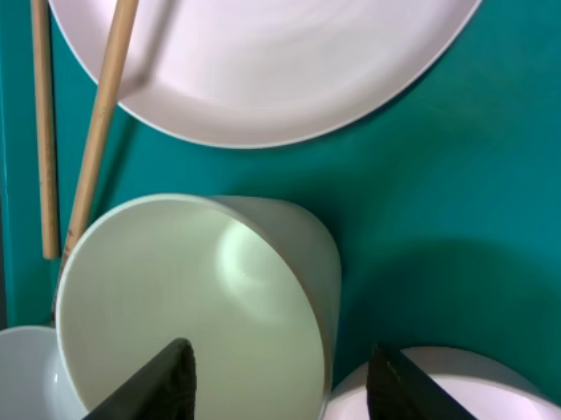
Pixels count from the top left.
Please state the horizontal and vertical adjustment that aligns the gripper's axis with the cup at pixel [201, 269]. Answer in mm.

left by 33 mm, down by 27 mm

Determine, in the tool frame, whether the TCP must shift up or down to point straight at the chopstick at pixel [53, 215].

down

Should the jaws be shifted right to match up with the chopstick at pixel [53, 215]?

nope

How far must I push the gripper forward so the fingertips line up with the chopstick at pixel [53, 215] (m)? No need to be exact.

~0.12 m

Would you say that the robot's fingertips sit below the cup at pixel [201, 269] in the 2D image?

yep

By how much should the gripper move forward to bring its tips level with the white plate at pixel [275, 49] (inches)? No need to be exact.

~4 in

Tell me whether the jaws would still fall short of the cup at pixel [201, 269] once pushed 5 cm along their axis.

yep

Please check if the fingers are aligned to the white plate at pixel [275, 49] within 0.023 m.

nope

